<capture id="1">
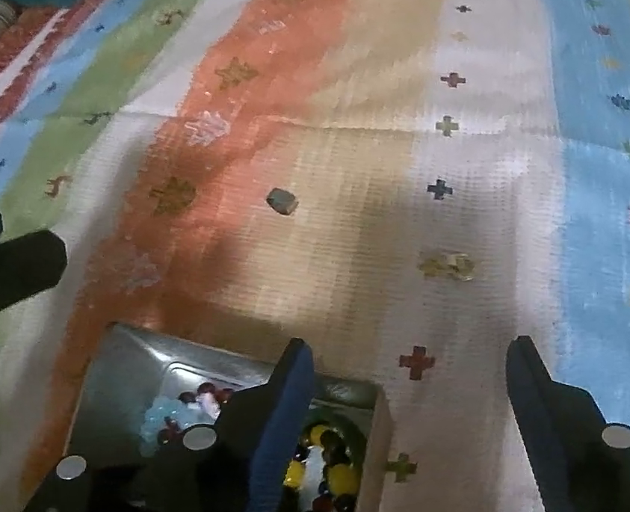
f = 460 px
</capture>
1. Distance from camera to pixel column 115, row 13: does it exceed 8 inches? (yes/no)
yes
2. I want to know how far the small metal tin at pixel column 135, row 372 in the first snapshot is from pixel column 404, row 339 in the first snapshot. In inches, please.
5.9 inches
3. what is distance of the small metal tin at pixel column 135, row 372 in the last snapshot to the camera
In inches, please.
9.2 inches
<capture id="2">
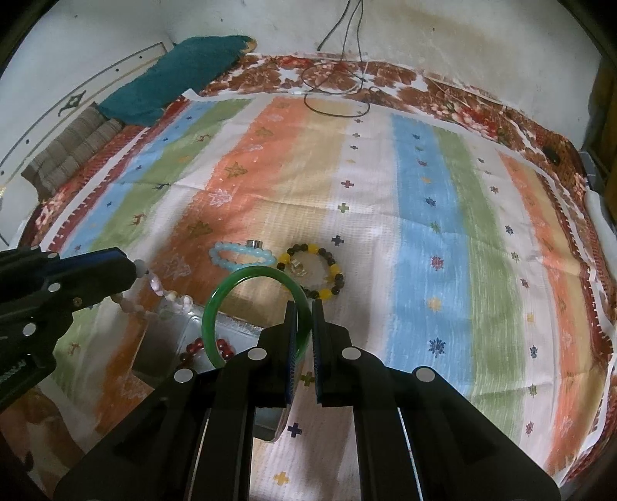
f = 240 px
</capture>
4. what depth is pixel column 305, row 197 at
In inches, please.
13.7 inches
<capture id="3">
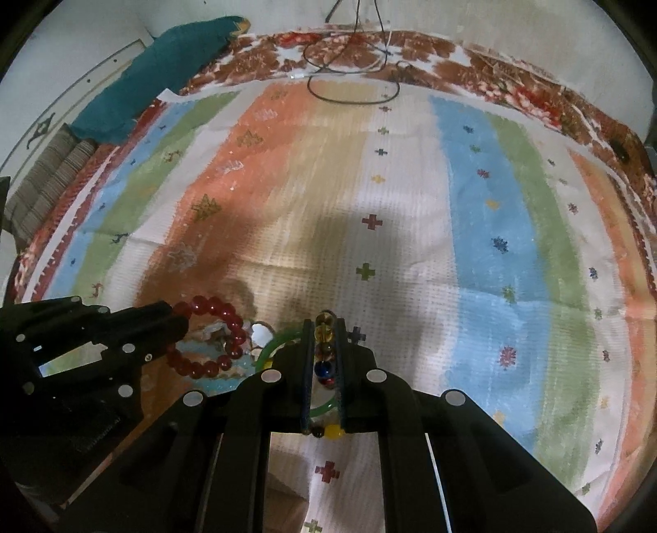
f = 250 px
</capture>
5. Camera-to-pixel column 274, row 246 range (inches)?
9.4 inches
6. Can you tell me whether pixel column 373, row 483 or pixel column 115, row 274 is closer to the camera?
pixel column 373, row 483
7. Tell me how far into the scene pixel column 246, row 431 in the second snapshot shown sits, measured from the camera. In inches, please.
1.9 inches
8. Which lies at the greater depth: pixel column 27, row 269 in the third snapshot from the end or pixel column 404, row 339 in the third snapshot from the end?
pixel column 404, row 339 in the third snapshot from the end
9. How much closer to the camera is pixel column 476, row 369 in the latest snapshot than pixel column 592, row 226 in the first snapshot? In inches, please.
3.2 inches
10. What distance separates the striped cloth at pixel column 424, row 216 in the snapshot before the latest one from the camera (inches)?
12.9 inches
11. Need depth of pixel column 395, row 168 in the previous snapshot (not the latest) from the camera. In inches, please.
15.4 inches
